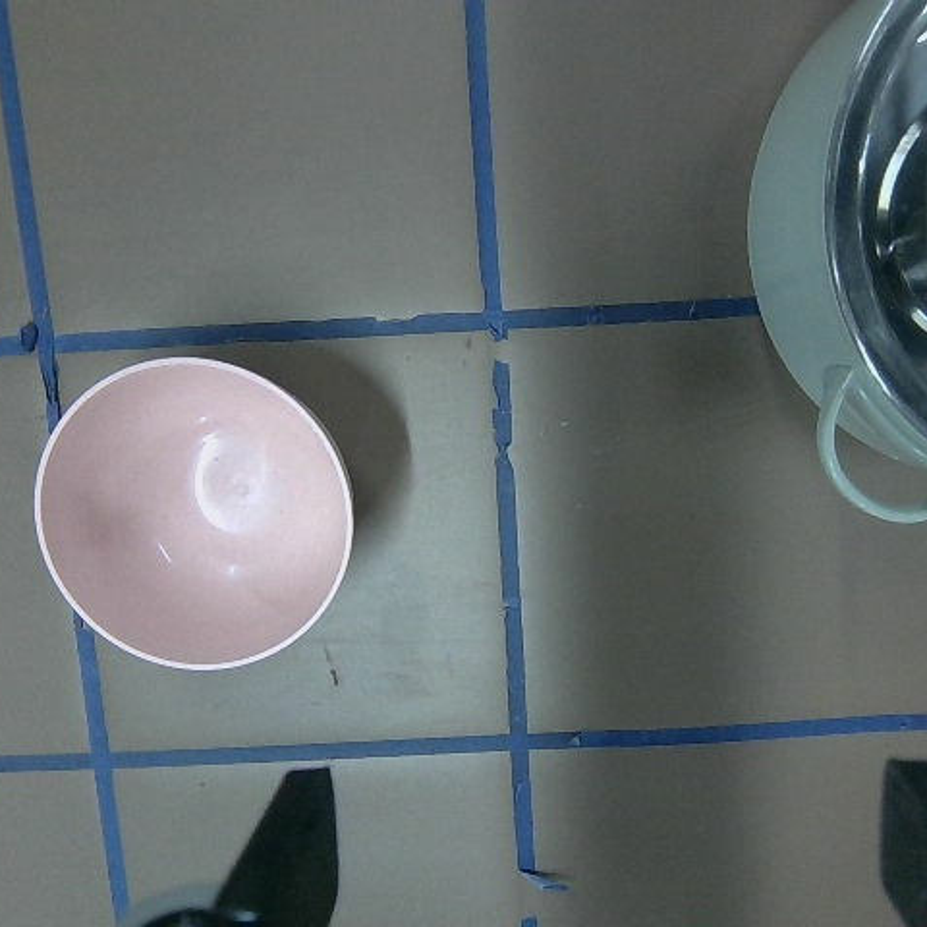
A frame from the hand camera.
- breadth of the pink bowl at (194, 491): 14.7 cm
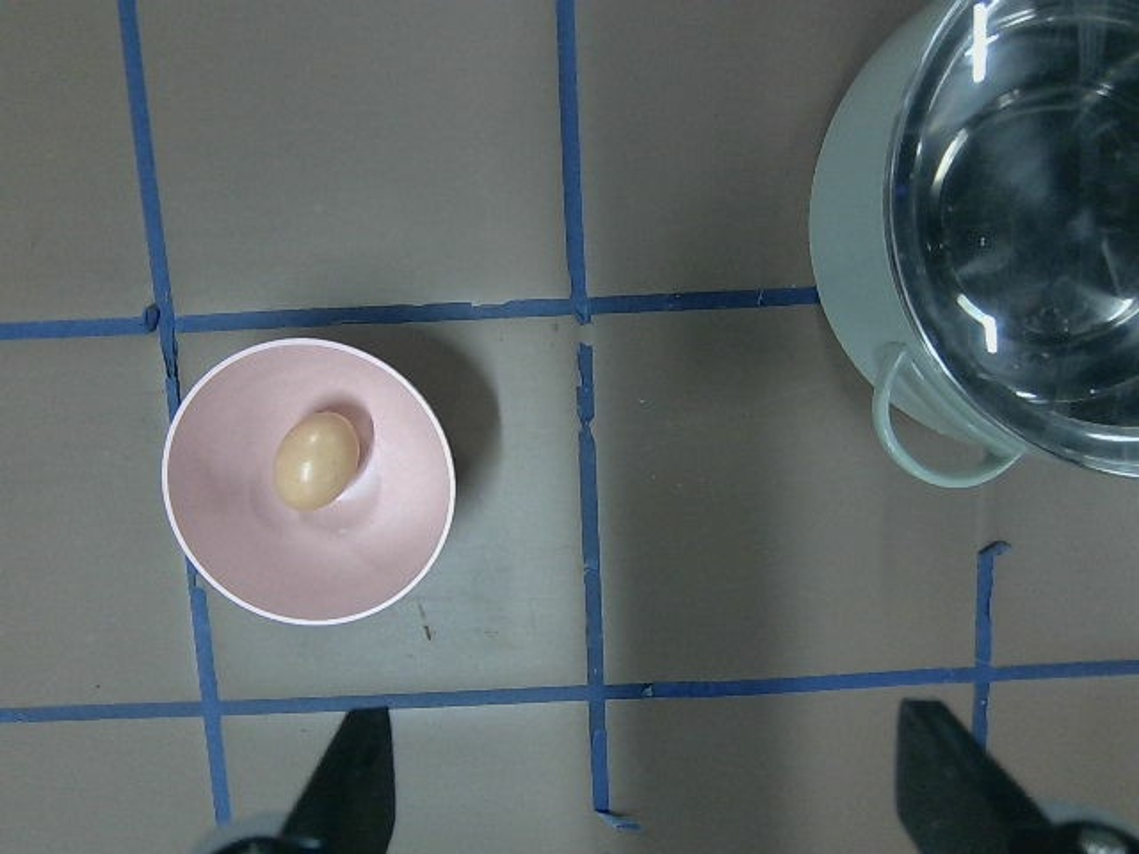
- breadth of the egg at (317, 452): 5.4 cm
